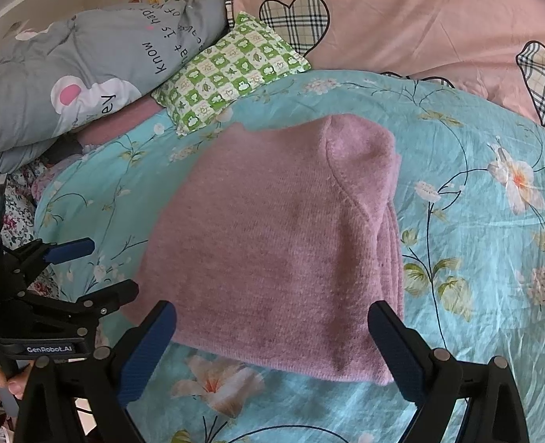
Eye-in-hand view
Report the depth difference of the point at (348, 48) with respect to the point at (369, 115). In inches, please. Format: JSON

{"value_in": 2.8}

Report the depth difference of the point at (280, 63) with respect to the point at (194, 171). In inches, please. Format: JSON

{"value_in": 9.0}

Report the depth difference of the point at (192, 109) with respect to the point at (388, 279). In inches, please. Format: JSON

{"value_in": 12.8}

